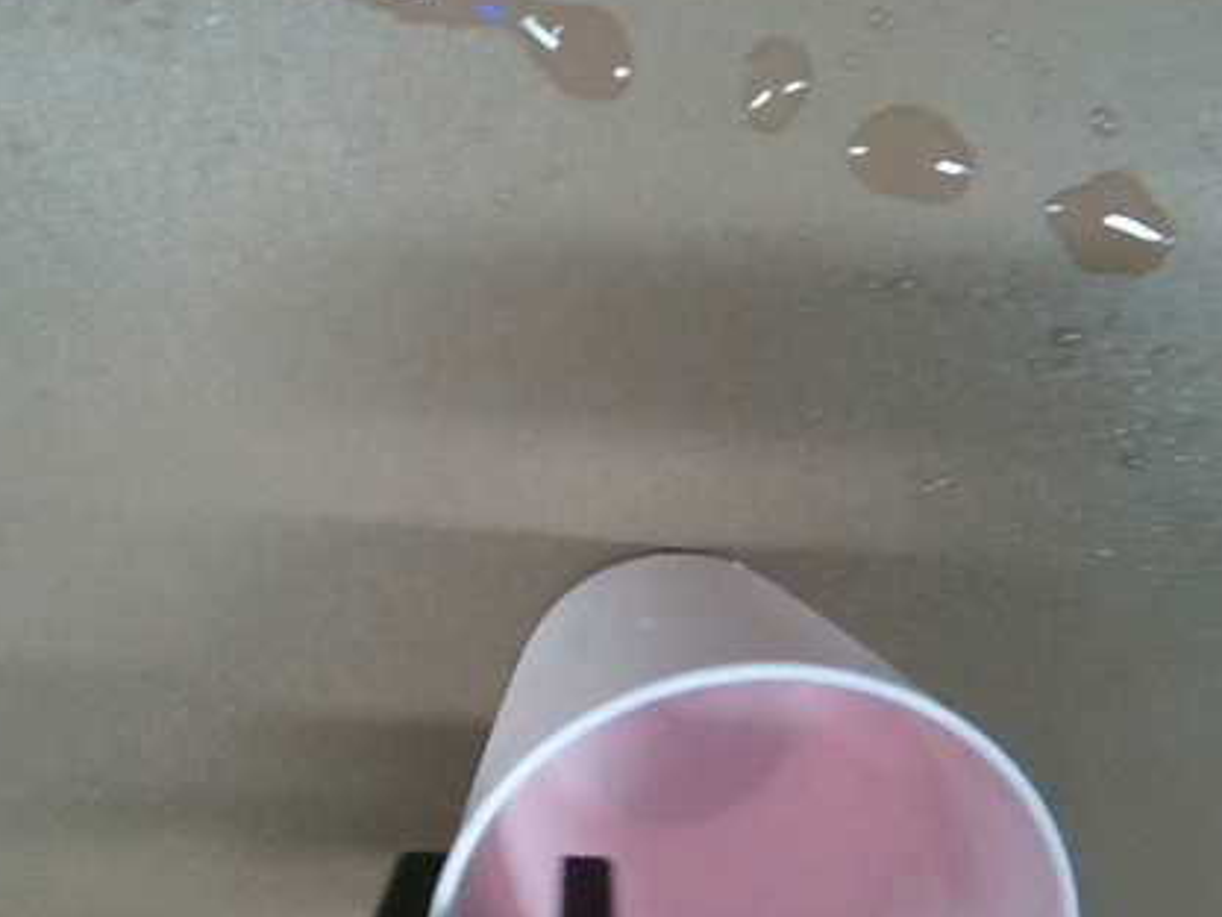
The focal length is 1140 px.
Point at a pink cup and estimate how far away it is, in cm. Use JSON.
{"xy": [829, 847], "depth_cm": 19.0}
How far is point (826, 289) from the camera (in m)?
0.20
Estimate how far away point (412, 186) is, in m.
0.19
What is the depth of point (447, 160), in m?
0.19
